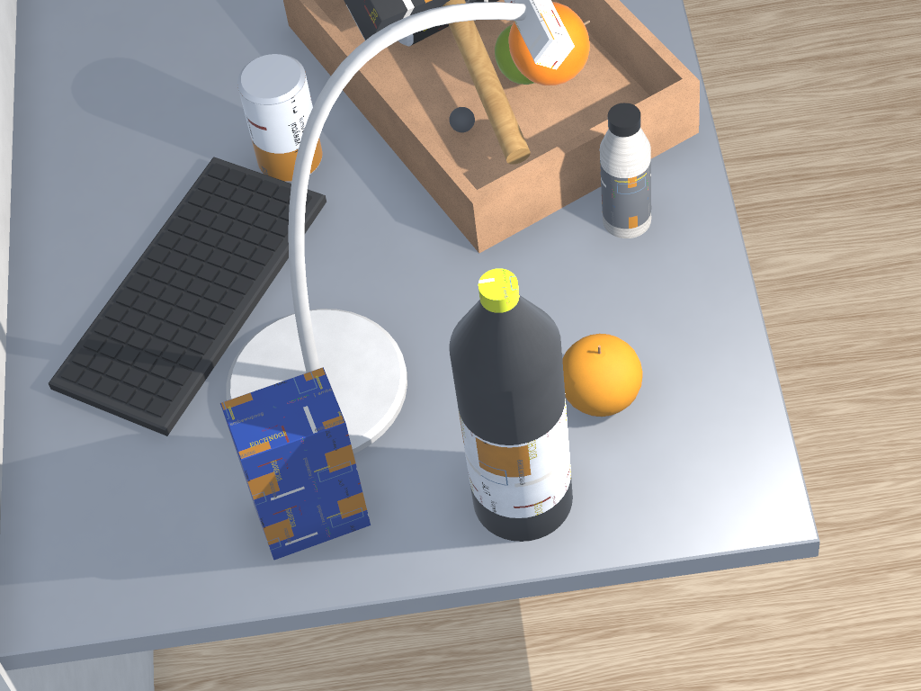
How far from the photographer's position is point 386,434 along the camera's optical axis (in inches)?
69.74

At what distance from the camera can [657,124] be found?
1898 mm

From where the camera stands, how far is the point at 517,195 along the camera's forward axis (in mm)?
1852

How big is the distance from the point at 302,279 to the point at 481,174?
332 mm

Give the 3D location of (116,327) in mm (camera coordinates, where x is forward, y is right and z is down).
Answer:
(1851, -326, -17)

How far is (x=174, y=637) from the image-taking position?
168.2 centimetres

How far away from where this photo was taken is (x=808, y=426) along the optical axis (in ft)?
8.248

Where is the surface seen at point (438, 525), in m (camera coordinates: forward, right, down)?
(1.711, -0.019, 0.158)

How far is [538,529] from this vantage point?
1.682 metres

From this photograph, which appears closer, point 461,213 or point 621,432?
point 621,432

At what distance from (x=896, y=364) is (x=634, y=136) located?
2.979 feet

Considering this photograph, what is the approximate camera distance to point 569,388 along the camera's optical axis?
5.665 ft

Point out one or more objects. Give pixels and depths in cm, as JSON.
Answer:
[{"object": "can", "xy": [276, 112], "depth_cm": 186.9}, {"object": "ball", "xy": [461, 120], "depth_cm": 195.1}]

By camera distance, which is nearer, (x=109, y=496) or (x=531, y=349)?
(x=531, y=349)

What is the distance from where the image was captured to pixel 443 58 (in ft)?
6.668

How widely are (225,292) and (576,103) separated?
41.1 centimetres

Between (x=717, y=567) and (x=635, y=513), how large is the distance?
8.4 cm
